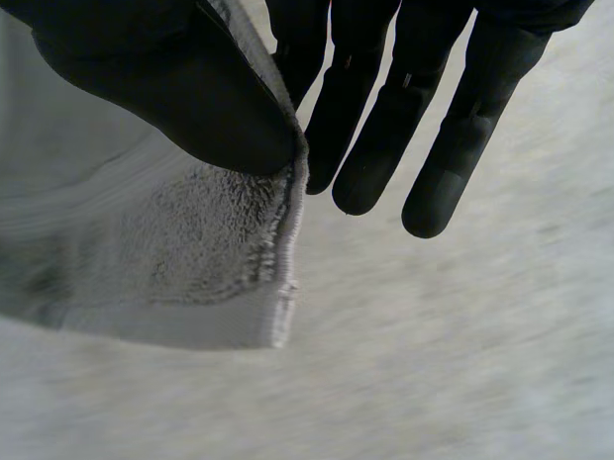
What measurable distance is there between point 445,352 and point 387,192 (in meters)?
0.25

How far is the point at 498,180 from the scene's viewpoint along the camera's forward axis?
604mm

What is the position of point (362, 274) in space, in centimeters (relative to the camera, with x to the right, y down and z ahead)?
(8.0, 6.4, 55.9)

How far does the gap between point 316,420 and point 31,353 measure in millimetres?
375

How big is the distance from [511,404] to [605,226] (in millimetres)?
330

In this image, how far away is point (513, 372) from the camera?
59.3 centimetres

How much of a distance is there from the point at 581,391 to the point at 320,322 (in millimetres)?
438

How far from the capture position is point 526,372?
597 mm

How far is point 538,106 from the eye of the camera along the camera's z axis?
2.046 ft

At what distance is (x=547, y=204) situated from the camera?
2.030 feet

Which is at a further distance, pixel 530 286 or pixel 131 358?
pixel 530 286

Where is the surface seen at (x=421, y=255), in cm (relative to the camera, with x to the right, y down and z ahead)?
(16.9, 3.8, 57.6)

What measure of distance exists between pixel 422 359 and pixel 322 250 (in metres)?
0.22

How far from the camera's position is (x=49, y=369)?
0.48 metres

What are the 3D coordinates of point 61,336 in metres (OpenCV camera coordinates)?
(-0.307, 0.134, 0.486)

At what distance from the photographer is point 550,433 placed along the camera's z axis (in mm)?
598

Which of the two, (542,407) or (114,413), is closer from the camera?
(114,413)

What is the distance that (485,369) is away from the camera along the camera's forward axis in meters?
0.59

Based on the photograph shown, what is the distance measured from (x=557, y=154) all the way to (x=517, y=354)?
0.33 metres

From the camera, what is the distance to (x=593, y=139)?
64.0 cm
